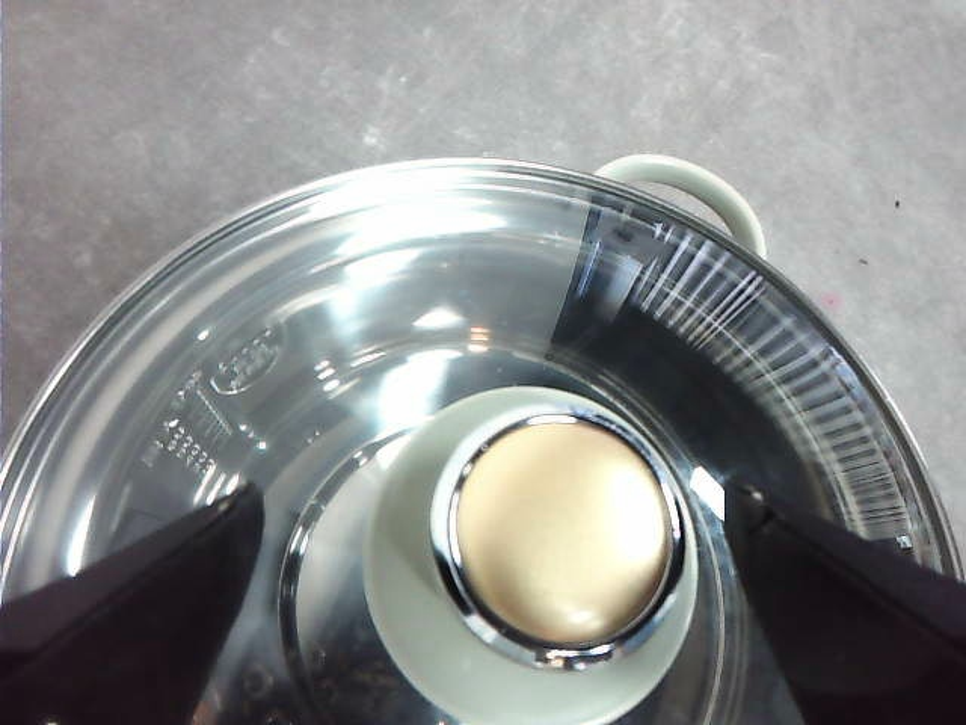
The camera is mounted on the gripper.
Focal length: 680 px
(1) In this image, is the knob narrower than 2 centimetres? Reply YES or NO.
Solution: NO
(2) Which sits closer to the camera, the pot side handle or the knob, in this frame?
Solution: The knob
